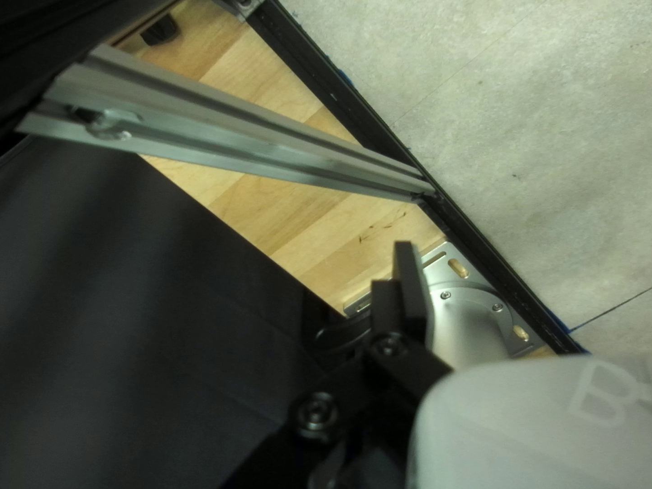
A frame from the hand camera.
### Based on this photo, what's the distance between the point at (416, 139) and the point at (502, 195)?
A. 0.056 metres
B. 0.034 metres
C. 0.094 metres
D. 0.157 metres
C

### Depth to the point at (502, 195), please.
A. 1.254 metres
B. 0.402 metres
C. 0.858 metres
D. 0.587 metres
B

### Which of the point at (71, 74) and the point at (638, 76) is at the greater distance from the camera?
A. the point at (71, 74)
B. the point at (638, 76)
B

### Does the point at (553, 200) appear deeper in the image than the point at (10, 407)?
A. No
B. Yes
B

### which is deeper the point at (168, 309) or the point at (416, 139)
A. the point at (168, 309)
B. the point at (416, 139)
A

### how far the point at (553, 200) from the point at (638, 76)
A. 0.110 metres
B. 0.235 metres
C. 0.501 metres
D. 1.069 metres
A

### Say how far the point at (168, 309) is from the point at (10, 407).
A. 0.070 metres
B. 0.033 metres
C. 0.016 metres
D. 0.147 metres
D

